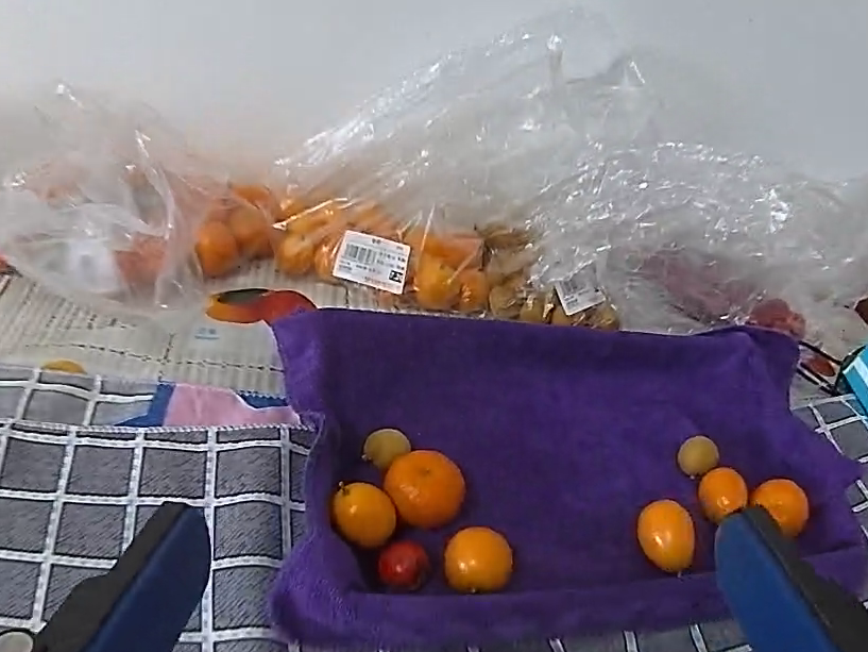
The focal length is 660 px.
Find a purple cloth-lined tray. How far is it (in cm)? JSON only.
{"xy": [566, 427], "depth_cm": 41.8}
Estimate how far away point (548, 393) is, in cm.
43.9
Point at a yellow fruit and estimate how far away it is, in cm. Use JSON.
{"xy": [666, 528], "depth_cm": 33.1}
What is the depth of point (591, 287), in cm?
49.0
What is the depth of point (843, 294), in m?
0.596
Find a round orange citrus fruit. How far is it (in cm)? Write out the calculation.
Location: (424, 484)
Opposite edges: (408, 452), (445, 523)
Size in the image = √((445 - 408)² + (523 - 452)²) = 80 px
Actual size ≈ 4.0 cm
Distance from the camera = focal length × actual size / size in the image = 660 × 4.0 / 80 = 33.0 cm
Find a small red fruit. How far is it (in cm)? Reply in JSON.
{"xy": [401, 566], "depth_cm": 29.0}
